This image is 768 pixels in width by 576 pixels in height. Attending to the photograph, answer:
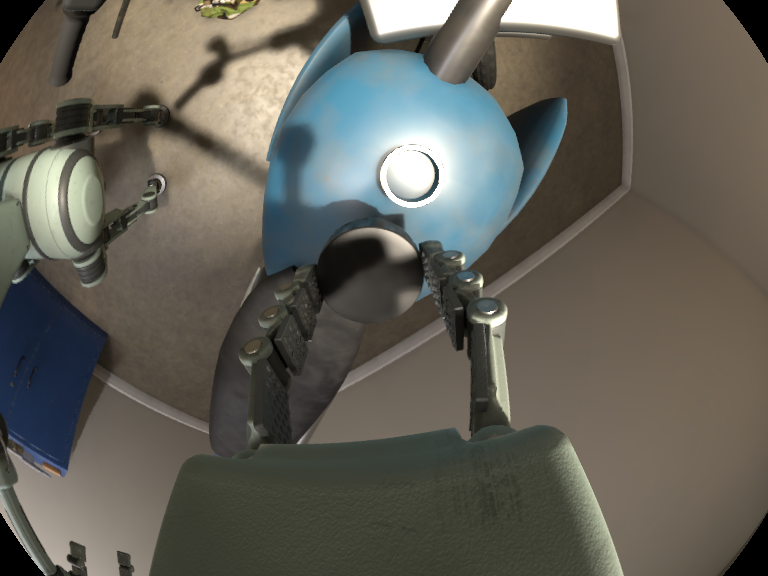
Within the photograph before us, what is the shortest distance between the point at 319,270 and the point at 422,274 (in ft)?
0.19

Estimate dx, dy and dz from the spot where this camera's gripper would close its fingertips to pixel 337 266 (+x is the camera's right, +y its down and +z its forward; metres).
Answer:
(-0.018, -0.009, -0.003)

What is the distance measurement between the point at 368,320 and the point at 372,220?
6.1 centimetres

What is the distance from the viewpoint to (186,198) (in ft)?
2.79

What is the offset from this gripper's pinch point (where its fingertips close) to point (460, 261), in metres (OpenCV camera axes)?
(0.045, -0.010, -0.022)

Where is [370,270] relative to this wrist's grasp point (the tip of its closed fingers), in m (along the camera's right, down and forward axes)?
(0.000, -0.006, -0.001)

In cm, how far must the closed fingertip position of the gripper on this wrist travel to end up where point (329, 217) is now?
10.7

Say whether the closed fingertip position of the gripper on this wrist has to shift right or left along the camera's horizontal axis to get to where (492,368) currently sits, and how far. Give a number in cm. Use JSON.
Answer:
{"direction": "right", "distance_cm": 3.8}

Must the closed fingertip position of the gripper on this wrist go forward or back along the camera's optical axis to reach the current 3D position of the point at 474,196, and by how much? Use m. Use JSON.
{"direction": "forward", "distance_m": 0.063}

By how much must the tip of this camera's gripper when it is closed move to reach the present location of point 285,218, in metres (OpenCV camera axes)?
(-0.089, -0.065, 0.096)

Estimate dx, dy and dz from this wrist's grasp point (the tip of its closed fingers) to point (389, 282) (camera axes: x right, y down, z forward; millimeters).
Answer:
(11, 0, 3)

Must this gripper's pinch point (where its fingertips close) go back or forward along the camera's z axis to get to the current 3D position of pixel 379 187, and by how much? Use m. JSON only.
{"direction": "forward", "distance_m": 0.055}

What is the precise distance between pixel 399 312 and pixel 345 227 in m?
0.06

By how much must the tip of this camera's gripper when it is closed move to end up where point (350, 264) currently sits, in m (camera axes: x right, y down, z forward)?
(-0.011, -0.010, -0.003)

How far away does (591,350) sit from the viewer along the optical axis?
3.823ft

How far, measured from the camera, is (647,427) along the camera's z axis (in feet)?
2.44

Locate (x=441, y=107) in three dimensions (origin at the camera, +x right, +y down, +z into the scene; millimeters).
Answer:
(46, -145, 178)

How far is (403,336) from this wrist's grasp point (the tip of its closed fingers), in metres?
1.70

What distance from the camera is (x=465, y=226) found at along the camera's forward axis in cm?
22.8

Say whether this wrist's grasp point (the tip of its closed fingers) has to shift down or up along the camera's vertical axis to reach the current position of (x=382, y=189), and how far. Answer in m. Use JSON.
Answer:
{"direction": "up", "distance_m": 0.076}
